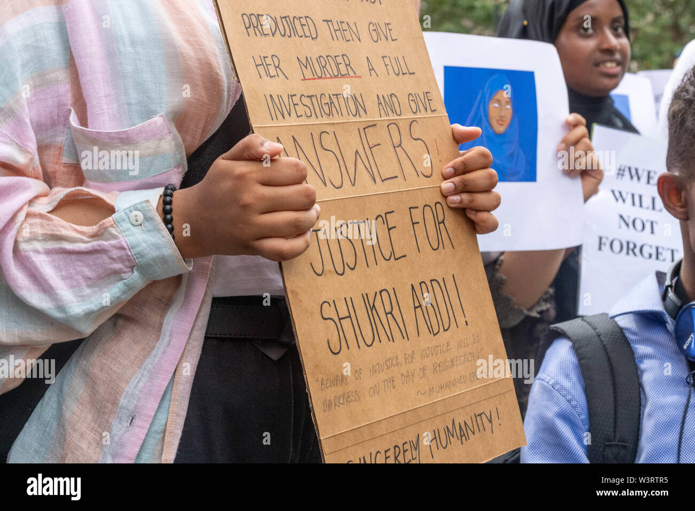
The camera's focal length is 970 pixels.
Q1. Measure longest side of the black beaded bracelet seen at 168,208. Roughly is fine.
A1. 6 cm, roughly.

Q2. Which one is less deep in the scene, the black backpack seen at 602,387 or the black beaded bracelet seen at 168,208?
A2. The closer one is the black beaded bracelet.

